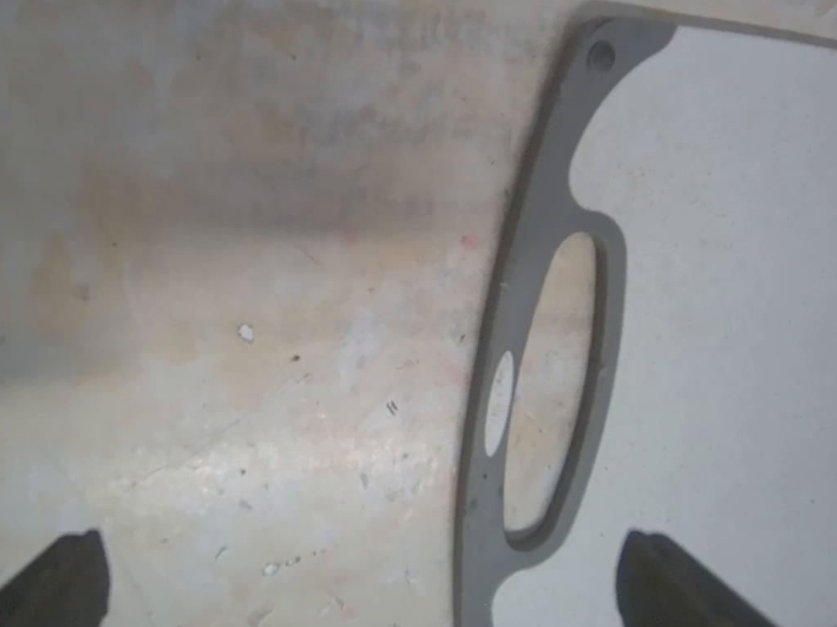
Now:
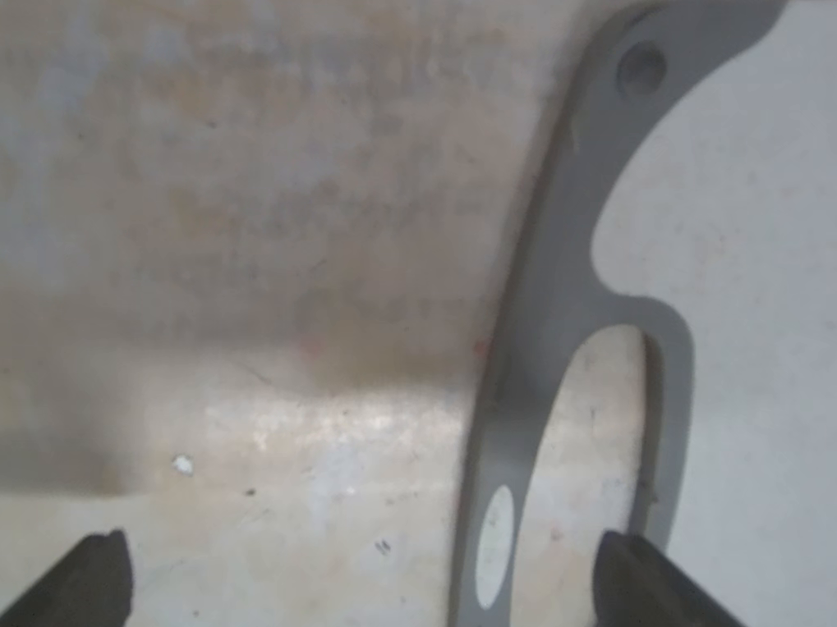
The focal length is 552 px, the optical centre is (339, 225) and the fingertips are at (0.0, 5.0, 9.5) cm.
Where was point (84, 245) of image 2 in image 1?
[190, 142]
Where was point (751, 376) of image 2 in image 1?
[660, 275]
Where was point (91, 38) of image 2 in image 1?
out of view
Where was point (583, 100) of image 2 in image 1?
[568, 73]
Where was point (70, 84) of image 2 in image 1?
[195, 17]
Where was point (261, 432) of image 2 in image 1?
[308, 305]
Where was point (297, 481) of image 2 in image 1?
[332, 348]
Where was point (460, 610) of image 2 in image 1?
[472, 458]
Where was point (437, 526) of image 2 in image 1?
[432, 388]
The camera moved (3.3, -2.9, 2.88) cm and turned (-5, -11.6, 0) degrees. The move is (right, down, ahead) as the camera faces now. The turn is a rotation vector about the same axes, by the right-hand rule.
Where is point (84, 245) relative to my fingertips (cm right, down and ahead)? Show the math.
In image 1: (190, 142)
Lens distortion: small
With the camera's turn undone = (190, 142) rotated by (5, 11.6, 0) degrees = (304, 95)
Disparity in x = 304 − 84 = 220 px
Pixels from centre = 304 − 339 = -35 px
Depth = (focal length × move right − pixels from centre × move ahead) ÷ disparity = (552 × 3.3 − (-35) × 2.88) ÷ 220 = (1821.6 − (-100.8)) ÷ 220 = 1922.4 ÷ 220 = 8.7 cm
Right of the camera = (x − centre x) × depth ÷ focal length = (84 − 339) × 8.7 ÷ 552 = -4.0 cm
Down from the camera = (y − centre y) × depth ÷ focal length = (245 − 225) × 8.7 ÷ 552 = 0.3 cm
From the fingertips = (right, down, depth) − fingertips = (-4.0, 0.3, 8.7) − (0.0, 5.0, 9.5) = (-4.0, -4.7, -0.8) cm
Would the fingertips close on that exact spot? no
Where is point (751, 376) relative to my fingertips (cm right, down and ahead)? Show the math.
In image 1: (660, 275)
Lens distortion: small
With the camera's turn undone = (660, 275) rotated by (5, 11.6, 0) degrees = (830, 231)
Disparity in y = 231 − 376 = -145 px
Pixels from centre = 231 − 225 = 6 px
Depth = (focal length × move down − pixels from centre × move ahead) ÷ disparity = (552 × (-2.9) − 6 × 2.88) ÷ (-145) = (-1600.8 − 17.28) ÷ (-145) = -1618.08 ÷ (-145) = 11.2 cm
Right of the camera ≈ 8.3 cm
Down from the camera ≈ 2.8 cm
From the fingertips = (right, down, depth) − fingertips = (8.3, 2.8, 11.2) − (0.0, 5.0, 9.5) = (8.3, -2.2, 1.7) cm
Would the fingertips close on that exact spot? no
